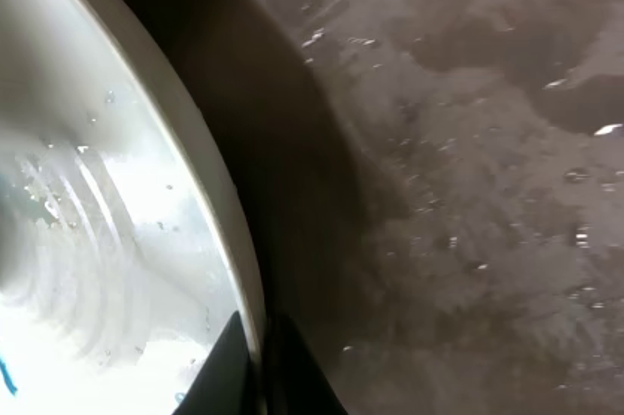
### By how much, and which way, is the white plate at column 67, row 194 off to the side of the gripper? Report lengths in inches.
Looks like 1.8 in left.

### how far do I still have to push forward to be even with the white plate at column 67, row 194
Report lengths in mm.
Close to 25 mm.

